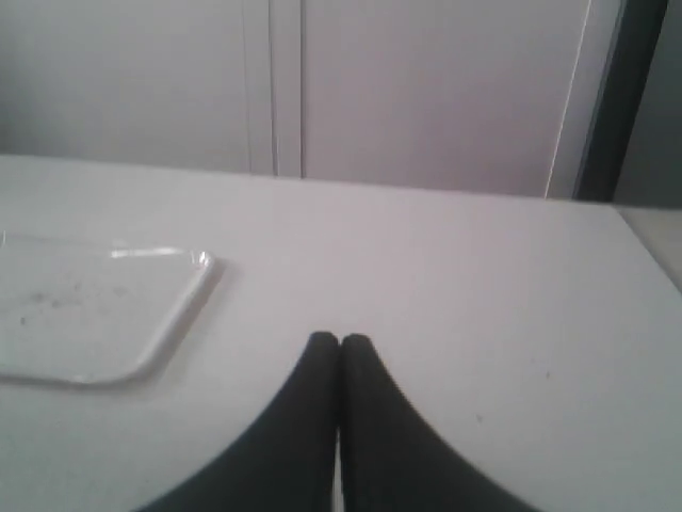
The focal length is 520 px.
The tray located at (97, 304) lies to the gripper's left.
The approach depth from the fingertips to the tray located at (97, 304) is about 316mm.
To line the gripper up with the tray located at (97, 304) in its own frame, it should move 209mm left and 149mm down.
